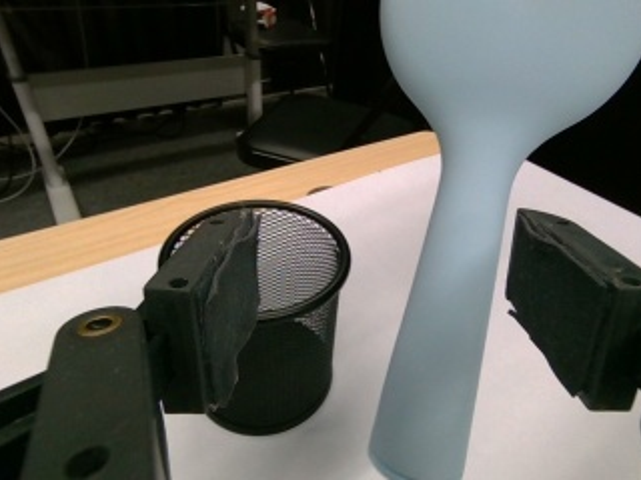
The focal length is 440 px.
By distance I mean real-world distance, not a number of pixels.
distance point <11, 415> and point <327, 139>
Reply in plain English.
About 101.7 centimetres.

From where the camera sits, does point <213, 333> lie nearer than point <319, 69>? True or false?
True.

So how far away from us is point <127, 83> in this picture? Reply in plain English.
Close to 149.7 centimetres.

Depth reading at point <327, 139>? Reply in plain English.
It's roughly 104.5 centimetres from the lens.

